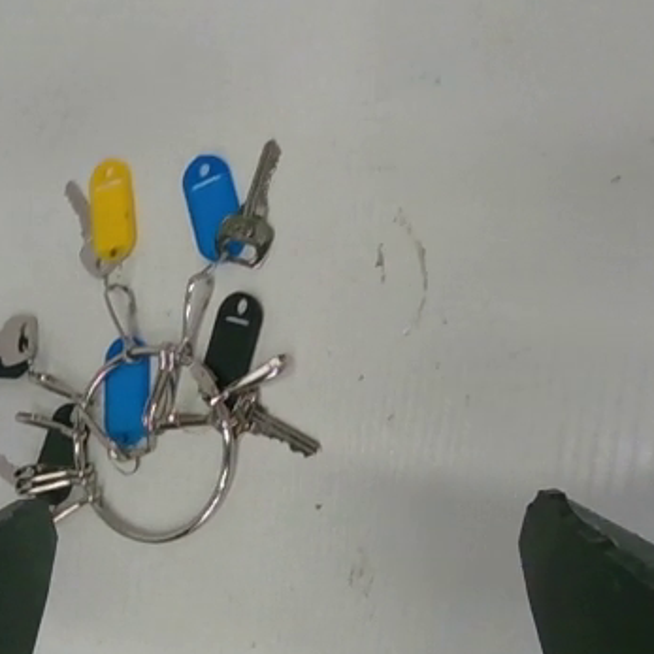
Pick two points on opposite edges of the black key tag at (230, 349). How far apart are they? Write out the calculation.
Actual size ≈ 3.9 cm
Endpoints: (221, 386), (246, 295)
Apparent size = √((246 − 221)² + (386 − 295)²) = 94 px
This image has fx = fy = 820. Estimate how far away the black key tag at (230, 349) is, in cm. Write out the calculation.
Depth = focal length × actual size ÷ apparent size = 820 × 3.9 ÷ 94 = 34.0 cm
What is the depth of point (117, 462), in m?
0.356
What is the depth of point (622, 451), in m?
0.263
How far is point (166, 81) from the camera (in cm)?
36.2
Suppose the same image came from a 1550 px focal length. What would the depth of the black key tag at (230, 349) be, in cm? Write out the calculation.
Depth = focal length × actual size ÷ apparent size = 1550 × 3.9 ÷ 94 = 64.3 cm
